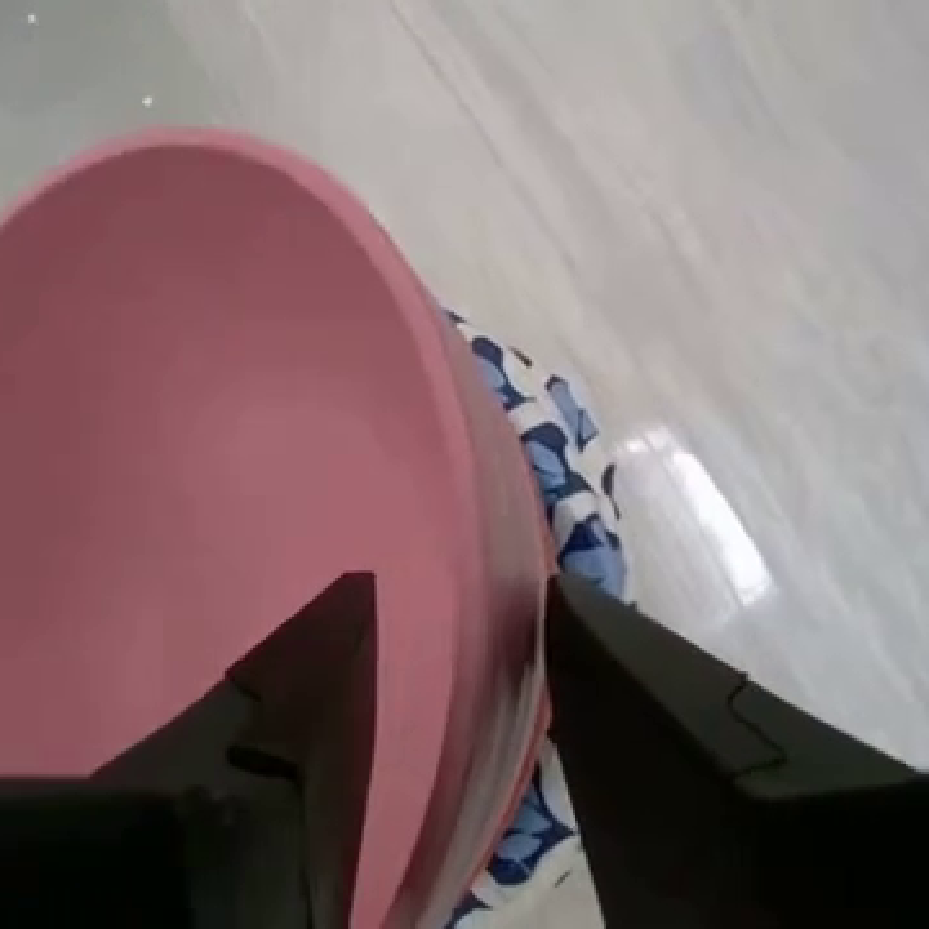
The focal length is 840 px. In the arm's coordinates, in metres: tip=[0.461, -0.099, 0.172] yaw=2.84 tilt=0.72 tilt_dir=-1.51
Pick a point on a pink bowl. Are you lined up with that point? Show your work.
Pink bowl: at (189, 424)
Spot straight below the gripper: (557, 681)
Gap right in the image ~ -0.064 m
Gap up in the image ~ 0.047 m
Image right, in the arm's axes = (cos(yaw), sin(yaw)) = (cos(2.84), sin(2.84)) = (-0.955, 0.297)
Image up, in the arm's axes = (-sin(yaw), cos(yaw)) = (-0.297, -0.955)
Move = gap right * image right + gap up * image up = -0.064 * (-0.955, 0.297) + 0.047 * (-0.297, -0.955) = (0.047, -0.064) m
New position = tip + move = (0.461, -0.099) + (0.047, -0.064) = (0.508, -0.163) m
Length of the move = sqrt(0.047**2 + (-0.064)**2) = 0.079 m
Lined up (within 0.02 m)? 0.079 >= 0.02, so no
